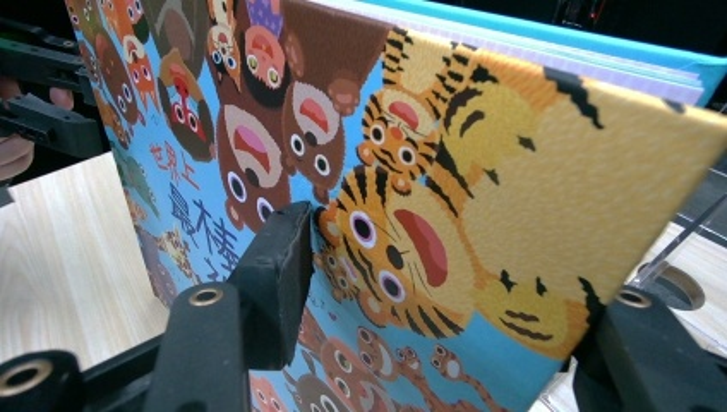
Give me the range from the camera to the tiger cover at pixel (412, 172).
7.1 centimeters
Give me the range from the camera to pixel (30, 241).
36.7 centimeters
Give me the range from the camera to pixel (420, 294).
8.2 centimeters
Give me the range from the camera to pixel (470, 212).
6.5 centimeters
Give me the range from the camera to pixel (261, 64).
9.1 centimeters
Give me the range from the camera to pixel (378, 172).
7.6 centimeters
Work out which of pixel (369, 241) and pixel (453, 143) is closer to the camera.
Pixel (453, 143)
